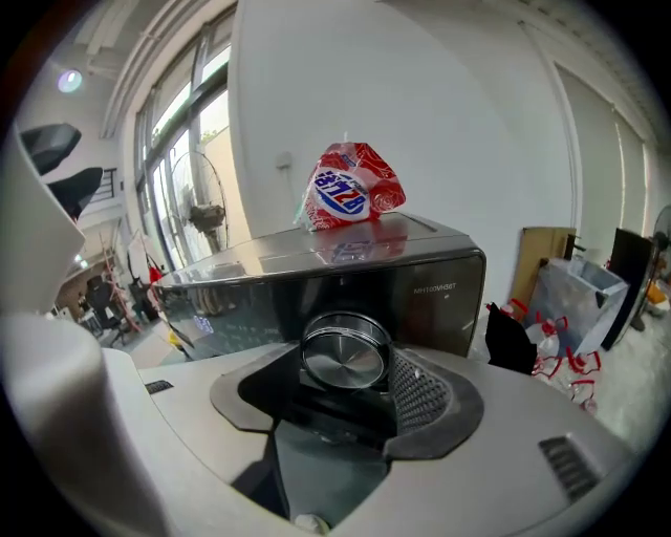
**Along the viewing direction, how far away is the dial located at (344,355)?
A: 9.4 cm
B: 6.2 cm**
A

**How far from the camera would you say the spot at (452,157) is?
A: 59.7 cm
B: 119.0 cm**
A

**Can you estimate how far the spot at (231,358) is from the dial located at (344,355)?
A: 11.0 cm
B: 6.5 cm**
B

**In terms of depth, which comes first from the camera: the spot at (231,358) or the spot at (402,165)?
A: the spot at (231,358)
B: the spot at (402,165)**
A

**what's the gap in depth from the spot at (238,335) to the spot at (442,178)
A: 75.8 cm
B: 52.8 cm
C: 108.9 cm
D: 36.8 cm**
B

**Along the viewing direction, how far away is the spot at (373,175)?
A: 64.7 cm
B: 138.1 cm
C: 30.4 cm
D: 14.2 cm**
C

